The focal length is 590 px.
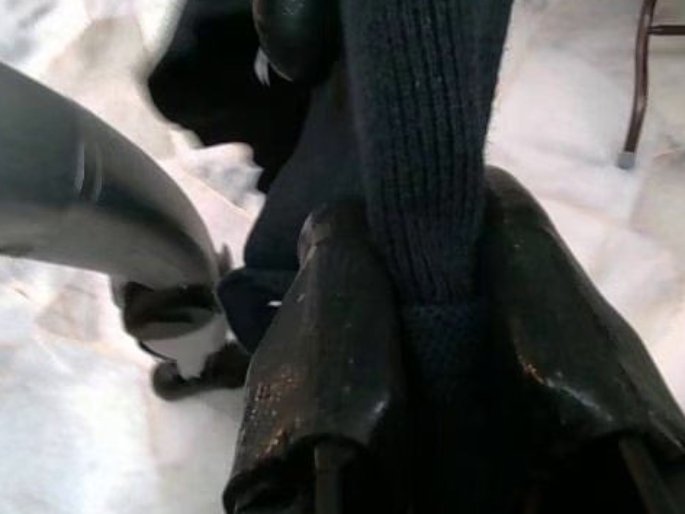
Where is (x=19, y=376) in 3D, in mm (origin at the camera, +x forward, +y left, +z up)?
(820, 449, -167)

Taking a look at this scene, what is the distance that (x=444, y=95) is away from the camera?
0.062 m

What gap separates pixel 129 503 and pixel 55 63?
2.484 ft

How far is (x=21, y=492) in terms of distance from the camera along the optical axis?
754 mm

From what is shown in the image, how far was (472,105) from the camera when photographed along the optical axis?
2.50 inches

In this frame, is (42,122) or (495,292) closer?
(495,292)

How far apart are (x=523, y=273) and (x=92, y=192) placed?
0.297 meters

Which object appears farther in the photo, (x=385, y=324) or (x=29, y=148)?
(x=29, y=148)

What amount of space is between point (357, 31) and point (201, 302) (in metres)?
0.411

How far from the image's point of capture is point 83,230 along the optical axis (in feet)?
1.076

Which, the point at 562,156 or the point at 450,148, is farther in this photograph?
the point at 562,156

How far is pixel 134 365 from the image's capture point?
32.38 inches

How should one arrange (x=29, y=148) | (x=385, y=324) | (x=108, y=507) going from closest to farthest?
1. (x=385, y=324)
2. (x=29, y=148)
3. (x=108, y=507)

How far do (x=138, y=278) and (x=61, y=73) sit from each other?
79.4 cm

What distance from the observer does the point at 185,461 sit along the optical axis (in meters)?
0.764

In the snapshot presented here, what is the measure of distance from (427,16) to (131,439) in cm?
81.9

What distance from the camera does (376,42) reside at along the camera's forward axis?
0.062 m

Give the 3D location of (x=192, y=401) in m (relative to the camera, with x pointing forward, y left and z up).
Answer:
(0.798, 0.204, -0.196)

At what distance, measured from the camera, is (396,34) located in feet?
0.201

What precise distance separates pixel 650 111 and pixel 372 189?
1.079 m

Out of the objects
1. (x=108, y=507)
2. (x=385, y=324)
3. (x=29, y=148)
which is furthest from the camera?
(x=108, y=507)

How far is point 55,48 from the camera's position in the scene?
1.056m

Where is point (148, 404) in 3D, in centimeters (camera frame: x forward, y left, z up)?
(79.8, 26.3, -20.0)
